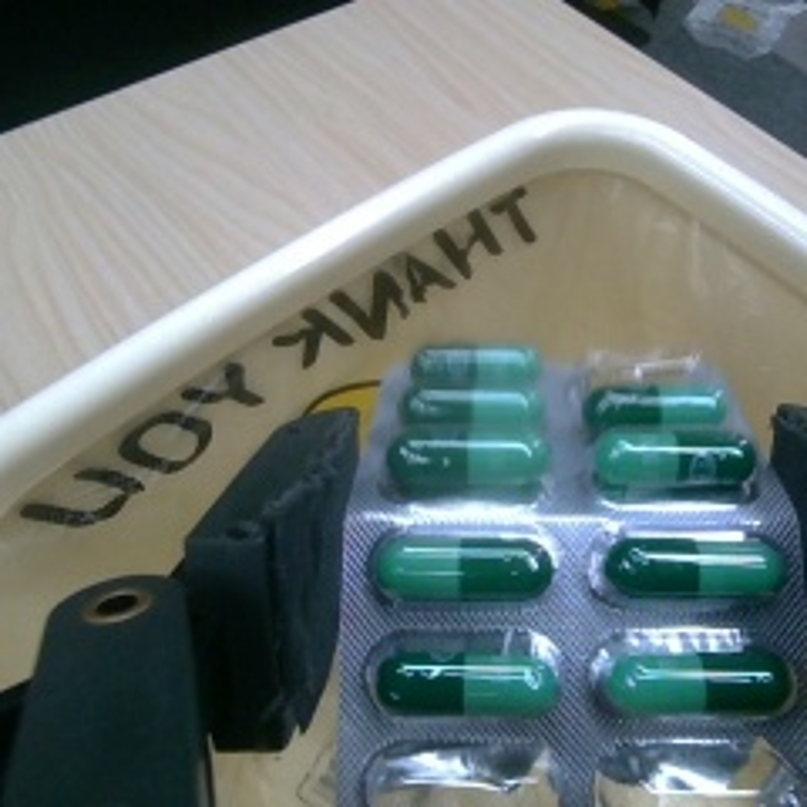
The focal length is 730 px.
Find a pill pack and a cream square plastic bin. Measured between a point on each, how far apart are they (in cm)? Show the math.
Pill pack: at (573, 664), depth ≈ 7.8 cm
Cream square plastic bin: at (580, 240), depth ≈ 16.9 cm
Difference in the image plane ≈ 6.6 cm
Depth difference = 16.9 − 7.8 = 9.1 cm
Distance = √(difference in the image plane² + depth difference²) = √(6.6² + 9.1²) = 11.2 cm
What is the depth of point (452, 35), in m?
0.428
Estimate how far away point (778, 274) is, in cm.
13.7
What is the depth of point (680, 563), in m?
0.077
